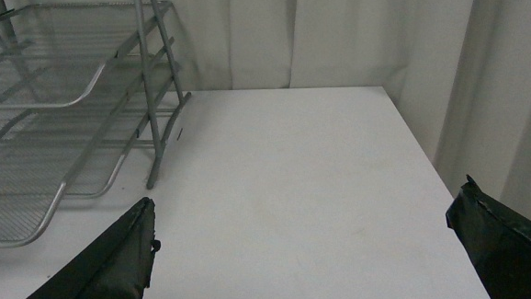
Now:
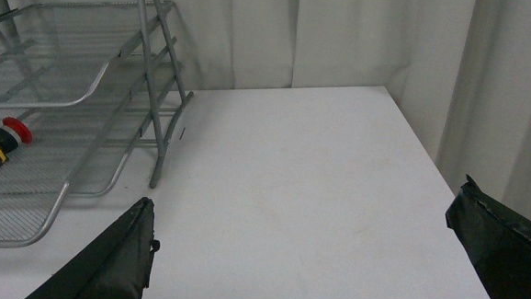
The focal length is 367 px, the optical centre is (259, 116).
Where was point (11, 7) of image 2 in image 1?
[8, 8]
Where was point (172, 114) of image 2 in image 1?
[169, 115]
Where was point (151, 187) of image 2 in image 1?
[148, 188]
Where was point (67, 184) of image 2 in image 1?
[64, 184]
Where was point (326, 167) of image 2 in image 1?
[324, 168]
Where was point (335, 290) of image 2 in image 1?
[333, 291]
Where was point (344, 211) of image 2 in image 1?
[343, 211]
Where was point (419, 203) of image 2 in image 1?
[417, 204]
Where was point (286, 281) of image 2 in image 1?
[283, 282]
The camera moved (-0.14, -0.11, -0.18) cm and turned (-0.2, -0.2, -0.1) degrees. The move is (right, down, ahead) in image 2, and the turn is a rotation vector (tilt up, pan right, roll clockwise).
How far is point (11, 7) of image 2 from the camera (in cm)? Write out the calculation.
Match in image 1: (8, 8)
Lens distortion: small
Without the rotation = (8, 8) rotated by (0.2, 0.2, 0.1) degrees = (10, 6)
Disparity in x = 10 - 11 = -1 px, too small to triangulate
Depth ≈ 62.2 cm
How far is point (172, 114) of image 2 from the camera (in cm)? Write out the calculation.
Match in image 1: (169, 115)
Lens distortion: small
Without the rotation = (169, 115) rotated by (0.2, 0.2, 0.1) degrees = (170, 114)
Disparity in x = 170 - 172 = -2 px, too small to triangulate
Depth ≈ 64.4 cm
